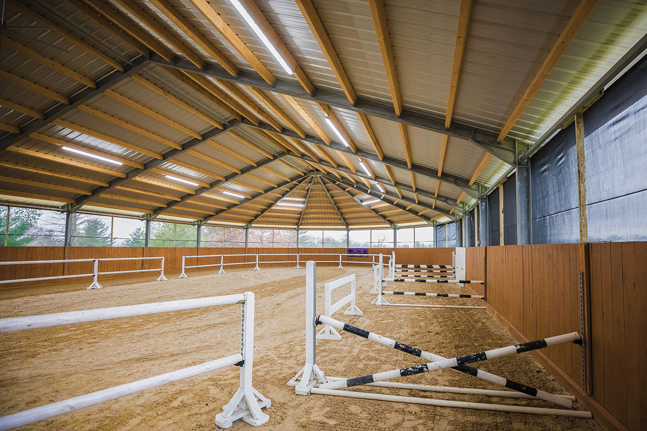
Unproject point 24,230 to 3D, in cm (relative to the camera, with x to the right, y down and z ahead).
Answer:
(-1945, 100, 1975)

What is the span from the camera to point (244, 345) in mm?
2465

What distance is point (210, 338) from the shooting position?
15.7ft

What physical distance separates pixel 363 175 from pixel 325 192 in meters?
8.45

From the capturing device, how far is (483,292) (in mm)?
9156

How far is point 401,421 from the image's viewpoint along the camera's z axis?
2488 mm

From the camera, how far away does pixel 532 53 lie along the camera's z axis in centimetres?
386

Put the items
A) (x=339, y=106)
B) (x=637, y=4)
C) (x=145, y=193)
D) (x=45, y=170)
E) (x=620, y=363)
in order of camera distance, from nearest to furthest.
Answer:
(x=620, y=363) < (x=637, y=4) < (x=339, y=106) < (x=45, y=170) < (x=145, y=193)

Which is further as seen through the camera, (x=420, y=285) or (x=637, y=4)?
(x=420, y=285)

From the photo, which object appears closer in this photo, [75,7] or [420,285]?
[75,7]

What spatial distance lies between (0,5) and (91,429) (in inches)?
294

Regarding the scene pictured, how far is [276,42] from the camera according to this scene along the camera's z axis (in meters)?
5.43

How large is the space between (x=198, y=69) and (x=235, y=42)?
2.47 metres

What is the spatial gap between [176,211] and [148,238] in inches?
87.5

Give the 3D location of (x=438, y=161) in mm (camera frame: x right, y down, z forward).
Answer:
(3533, -1671, 9359)

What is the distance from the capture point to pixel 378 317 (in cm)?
639

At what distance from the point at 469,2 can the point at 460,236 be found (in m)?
14.9

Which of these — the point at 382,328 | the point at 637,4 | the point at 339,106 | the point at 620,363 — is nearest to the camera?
the point at 620,363

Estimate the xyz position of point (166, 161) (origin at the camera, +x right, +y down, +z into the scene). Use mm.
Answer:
(-6656, -2303, 12898)

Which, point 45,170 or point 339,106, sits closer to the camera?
point 339,106

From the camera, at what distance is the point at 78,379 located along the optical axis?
332 centimetres

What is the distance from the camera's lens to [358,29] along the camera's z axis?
4539 mm

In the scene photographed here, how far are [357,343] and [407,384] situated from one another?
154cm
